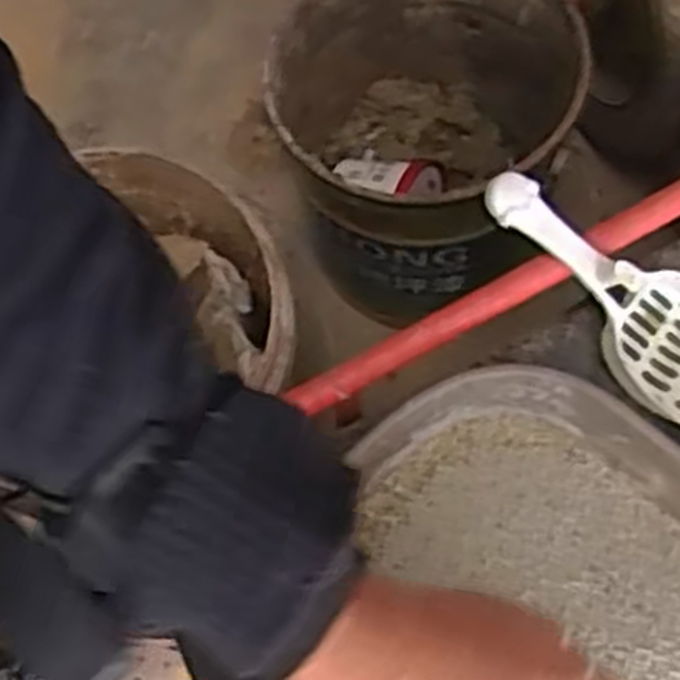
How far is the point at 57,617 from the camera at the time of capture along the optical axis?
0.321 metres

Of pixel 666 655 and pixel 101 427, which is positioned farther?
pixel 666 655

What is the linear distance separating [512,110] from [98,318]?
3.161ft

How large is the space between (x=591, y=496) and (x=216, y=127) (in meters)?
0.865

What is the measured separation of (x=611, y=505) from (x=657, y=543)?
36mm

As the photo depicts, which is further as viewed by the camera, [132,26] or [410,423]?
[132,26]

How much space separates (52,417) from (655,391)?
54.0 centimetres

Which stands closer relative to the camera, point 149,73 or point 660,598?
point 660,598

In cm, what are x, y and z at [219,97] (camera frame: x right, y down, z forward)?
(-16.2, -32.7, 140.6)

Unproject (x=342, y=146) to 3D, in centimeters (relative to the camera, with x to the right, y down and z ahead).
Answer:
(0.2, -22.6, 122.7)

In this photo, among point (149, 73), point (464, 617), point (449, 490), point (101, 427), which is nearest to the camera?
point (101, 427)

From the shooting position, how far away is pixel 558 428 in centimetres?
73.2

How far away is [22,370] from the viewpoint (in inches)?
11.72

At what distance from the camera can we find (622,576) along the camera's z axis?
2.195ft

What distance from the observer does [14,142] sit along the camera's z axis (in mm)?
296

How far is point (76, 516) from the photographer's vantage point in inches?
12.72

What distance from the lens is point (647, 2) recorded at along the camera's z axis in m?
0.999

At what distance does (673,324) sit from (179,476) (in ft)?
1.788

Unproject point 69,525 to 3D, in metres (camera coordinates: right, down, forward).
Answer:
(-0.082, 0.056, 0.324)

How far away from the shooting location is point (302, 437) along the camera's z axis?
338 millimetres

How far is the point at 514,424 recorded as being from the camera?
2.430 ft

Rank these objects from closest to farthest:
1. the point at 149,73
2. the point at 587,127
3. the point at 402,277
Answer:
the point at 402,277 < the point at 587,127 < the point at 149,73

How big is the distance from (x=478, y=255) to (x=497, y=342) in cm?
25.2
